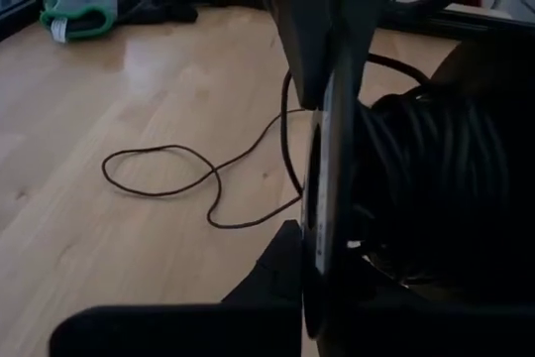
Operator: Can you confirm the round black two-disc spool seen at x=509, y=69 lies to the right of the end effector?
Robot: Yes.
